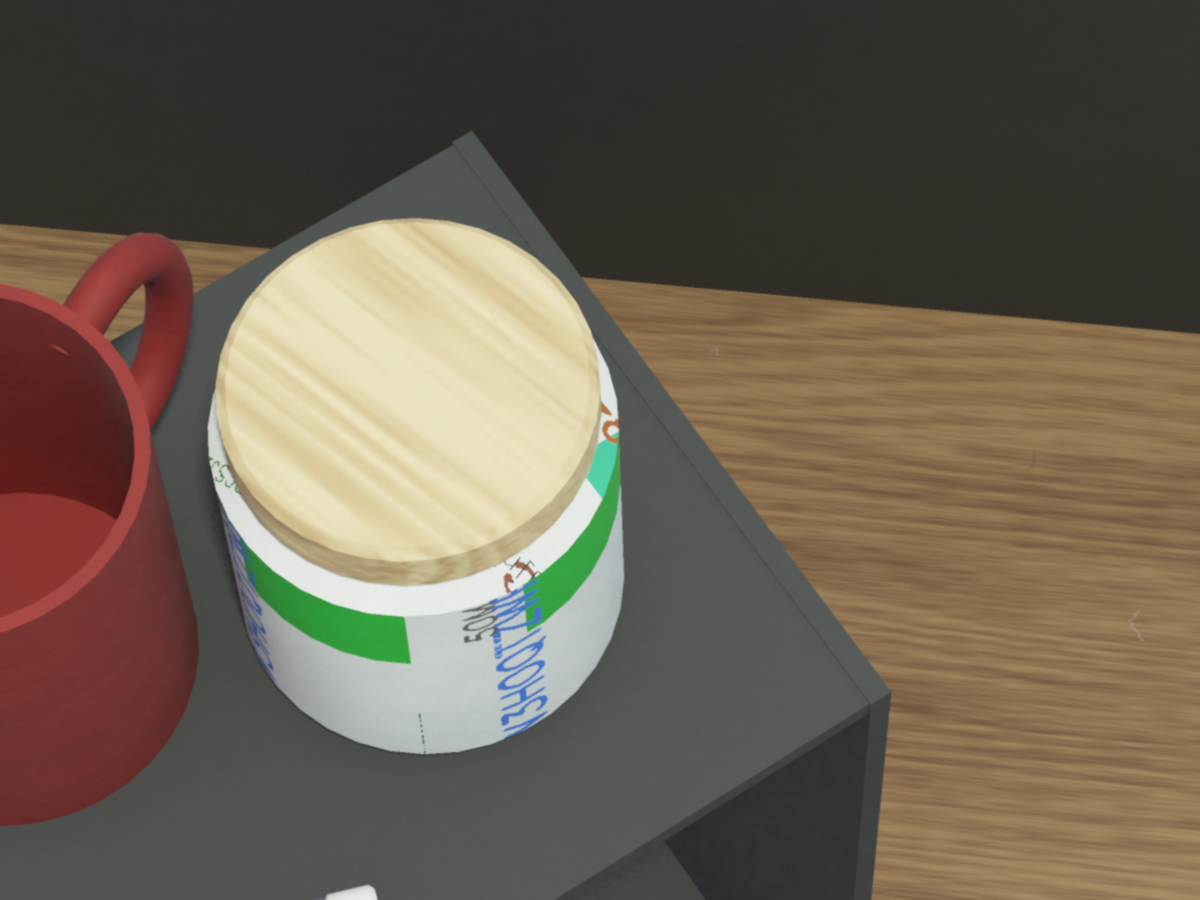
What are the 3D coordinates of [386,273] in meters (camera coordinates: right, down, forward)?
(-0.041, -0.034, 0.875)

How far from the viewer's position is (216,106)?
3.961 feet

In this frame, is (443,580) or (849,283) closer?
(443,580)

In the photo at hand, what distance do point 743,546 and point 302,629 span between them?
0.111m

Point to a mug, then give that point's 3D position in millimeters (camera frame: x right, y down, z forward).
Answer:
(58, 504), at (-114, 12, 955)

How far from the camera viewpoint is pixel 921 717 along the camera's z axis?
3.966 ft

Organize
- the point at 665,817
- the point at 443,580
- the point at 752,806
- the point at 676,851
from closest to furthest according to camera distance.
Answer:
1. the point at 443,580
2. the point at 665,817
3. the point at 752,806
4. the point at 676,851

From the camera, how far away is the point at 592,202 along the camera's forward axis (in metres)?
1.231

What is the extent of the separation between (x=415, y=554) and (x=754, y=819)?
0.834 feet

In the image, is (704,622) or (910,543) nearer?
(704,622)

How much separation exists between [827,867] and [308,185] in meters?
0.291

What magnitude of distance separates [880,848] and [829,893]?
0.454ft

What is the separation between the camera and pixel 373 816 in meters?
0.927

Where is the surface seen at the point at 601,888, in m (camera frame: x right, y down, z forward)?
(0.000, 0.115, 1.184)

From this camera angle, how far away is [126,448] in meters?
0.905

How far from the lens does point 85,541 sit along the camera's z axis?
3.122ft

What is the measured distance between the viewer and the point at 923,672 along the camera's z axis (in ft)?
3.985

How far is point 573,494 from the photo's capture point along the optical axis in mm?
865
